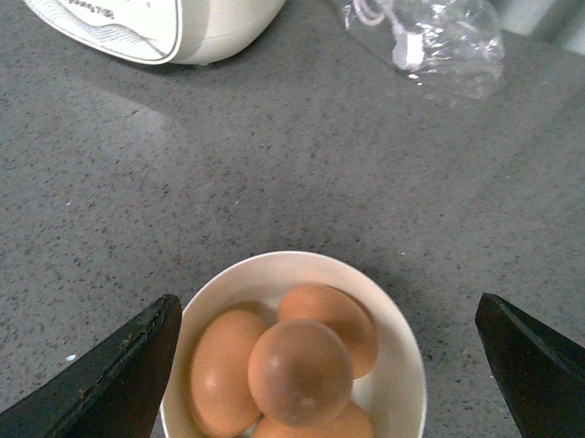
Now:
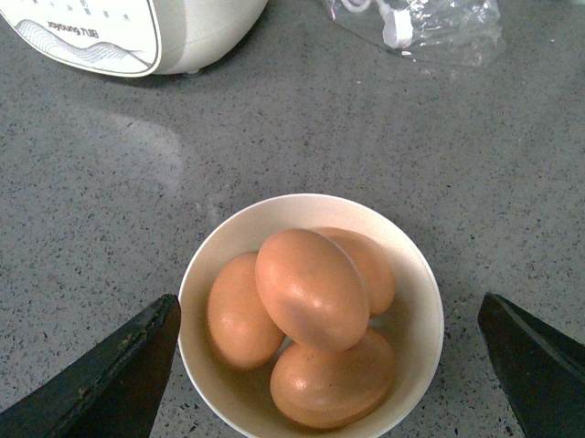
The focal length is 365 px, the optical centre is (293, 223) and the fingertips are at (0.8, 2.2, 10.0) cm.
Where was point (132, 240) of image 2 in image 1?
[135, 236]
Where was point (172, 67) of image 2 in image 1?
[186, 58]
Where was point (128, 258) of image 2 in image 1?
[130, 254]
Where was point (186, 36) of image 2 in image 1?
[205, 32]
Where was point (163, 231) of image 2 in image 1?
[167, 229]
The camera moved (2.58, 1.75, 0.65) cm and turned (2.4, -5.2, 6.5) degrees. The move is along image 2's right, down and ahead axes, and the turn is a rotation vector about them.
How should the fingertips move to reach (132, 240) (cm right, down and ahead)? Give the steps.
Same point in image 1: (135, 236)
Lens distortion: small
With the camera's turn undone = (135, 236) rotated by (-2.4, 5.2, -6.5) degrees = (176, 266)
Parallax in x = 176 - 132 = 44 px
Pixels from centre = 176 - 293 = -117 px
Depth = (focal length · move right - pixels from centre · move ahead) / parallax = (365 · 2.58 - (-117) · 0.65) / 44 = (941.7 - (-76.05)) / 44 = 1017.75 / 44 = 23.1 cm
Right of the camera = (x - centre x) · depth / focal length = (132 - 293) · 23.1 / 365 = -10.2 cm
Down from the camera = (y - centre y) · depth / focal length = (240 - 223) · 23.1 / 365 = 1.1 cm
From the fingertips = (right, down, depth) - fingertips = (-10.2, 1.1, 23.1) - (0.8, 2.2, 10.0) = (-11.0, -1.1, 13.1) cm
Is that point where the fingertips would close? no
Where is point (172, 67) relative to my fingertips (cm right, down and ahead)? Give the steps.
Same point in image 1: (186, 58)
Lens distortion: small
With the camera's turn undone = (186, 58) rotated by (-2.4, 5.2, -6.5) degrees = (206, 90)
Parallax in x = 206 - 172 = 34 px
Pixels from centre = 206 - 293 = -87 px
Depth = (focal length · move right - pixels from centre · move ahead) / parallax = (365 · 2.58 - (-87) · 0.65) / 34 = (941.7 - (-56.55)) / 34 = 998.25 / 34 = 29.4 cm
Right of the camera ≈ -9.9 cm
Down from the camera ≈ -12.8 cm
From the fingertips = (right, down, depth) - fingertips = (-9.9, -12.8, 29.4) - (0.8, 2.2, 10.0) = (-10.7, -15.0, 19.4) cm
Is that point where the fingertips would close? no
